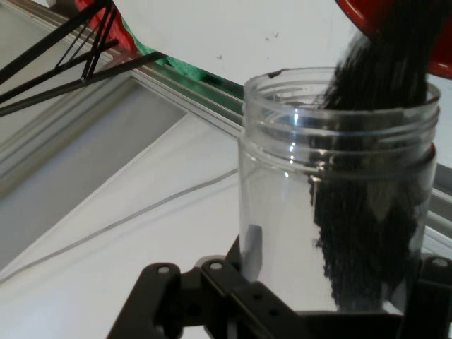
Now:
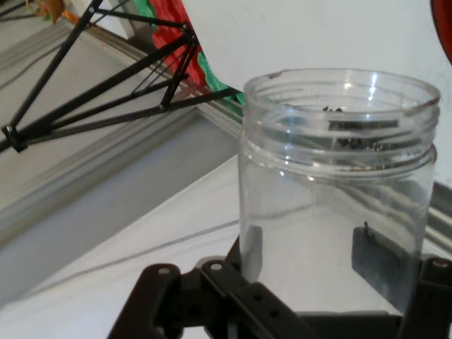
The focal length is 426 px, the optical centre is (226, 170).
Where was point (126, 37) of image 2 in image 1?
[48, 5]
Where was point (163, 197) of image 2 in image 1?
[104, 176]
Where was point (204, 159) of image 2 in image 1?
[144, 130]
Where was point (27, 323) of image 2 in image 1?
out of view
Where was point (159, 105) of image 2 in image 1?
[81, 78]
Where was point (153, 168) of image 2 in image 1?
[92, 146]
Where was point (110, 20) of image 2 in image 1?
out of view
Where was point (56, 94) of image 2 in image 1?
out of view
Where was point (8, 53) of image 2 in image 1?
out of view
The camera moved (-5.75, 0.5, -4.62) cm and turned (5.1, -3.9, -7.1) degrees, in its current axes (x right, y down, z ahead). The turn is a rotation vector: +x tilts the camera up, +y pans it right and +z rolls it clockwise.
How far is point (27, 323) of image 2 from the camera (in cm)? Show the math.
Match in image 1: out of view, so can't triangulate
Estimated depth ≈ 80.4 cm
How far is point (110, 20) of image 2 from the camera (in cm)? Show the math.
Match in image 1: out of view, so can't triangulate
Estimated depth ≈ 135.4 cm
